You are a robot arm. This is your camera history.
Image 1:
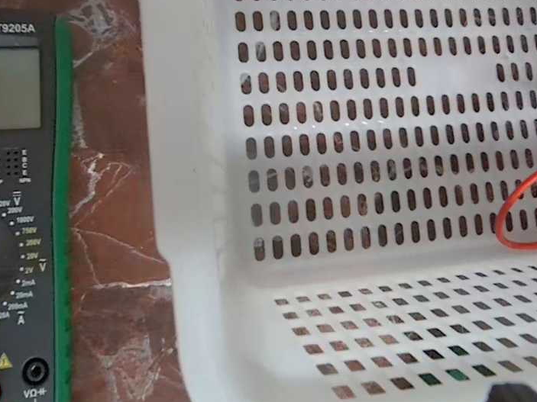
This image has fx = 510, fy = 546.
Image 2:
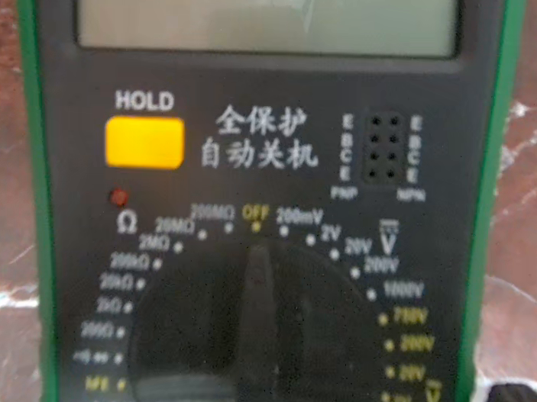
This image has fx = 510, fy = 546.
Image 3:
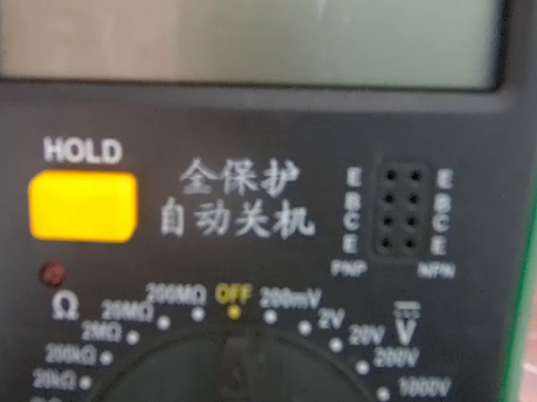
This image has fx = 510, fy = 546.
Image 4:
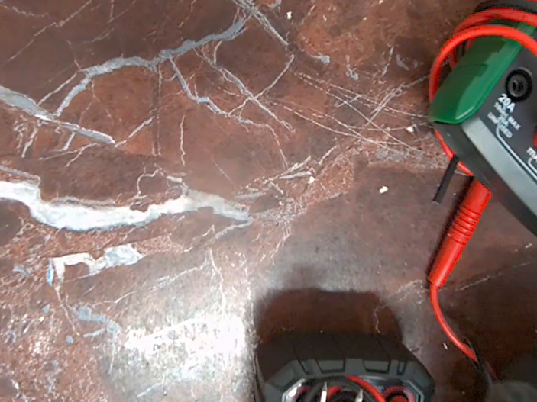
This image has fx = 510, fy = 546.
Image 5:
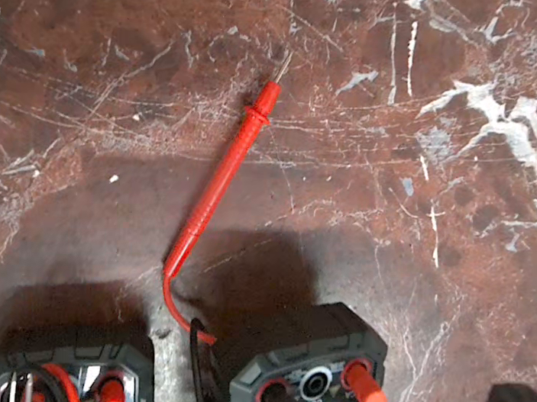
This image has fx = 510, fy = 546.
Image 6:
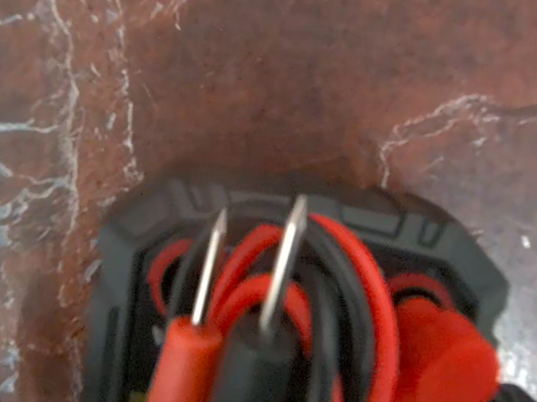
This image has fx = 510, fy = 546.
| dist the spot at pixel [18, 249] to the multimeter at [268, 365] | 2.8 in |
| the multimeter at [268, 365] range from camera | 2.3 in |
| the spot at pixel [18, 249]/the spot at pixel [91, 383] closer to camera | the spot at pixel [91, 383] |
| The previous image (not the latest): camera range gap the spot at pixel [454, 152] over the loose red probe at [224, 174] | 1.4 in |
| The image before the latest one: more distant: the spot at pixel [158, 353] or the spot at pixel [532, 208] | the spot at pixel [532, 208] |
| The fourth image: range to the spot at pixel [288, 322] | 8.8 in |
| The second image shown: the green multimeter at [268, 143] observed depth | 3.3 in |
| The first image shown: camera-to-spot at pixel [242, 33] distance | 10.3 in |
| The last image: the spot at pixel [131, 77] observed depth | 3.9 in |
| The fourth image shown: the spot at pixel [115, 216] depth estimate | 7.9 in |
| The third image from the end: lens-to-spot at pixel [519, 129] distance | 6.9 in |
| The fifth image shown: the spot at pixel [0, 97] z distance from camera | 7.6 in |
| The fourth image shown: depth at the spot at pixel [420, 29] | 8.0 in |
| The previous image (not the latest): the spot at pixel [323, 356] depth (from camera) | 7.6 in |
